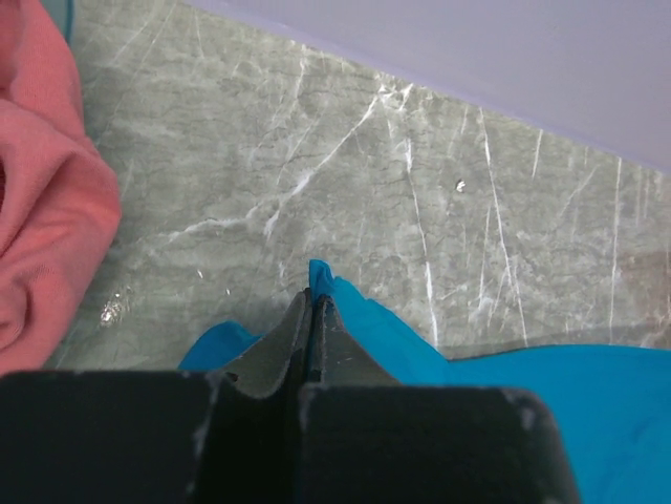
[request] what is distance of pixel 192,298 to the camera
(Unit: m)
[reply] 0.260m from the camera.
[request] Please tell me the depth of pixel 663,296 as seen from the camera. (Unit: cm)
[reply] The camera is 51.0cm from pixel 663,296.
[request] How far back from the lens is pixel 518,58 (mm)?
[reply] It's 350mm away.
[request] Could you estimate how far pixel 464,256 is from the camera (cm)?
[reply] About 37.0cm from the camera.
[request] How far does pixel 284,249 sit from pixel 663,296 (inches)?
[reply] Roughly 19.7in in a straight line.
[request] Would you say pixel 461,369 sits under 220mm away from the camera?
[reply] No.
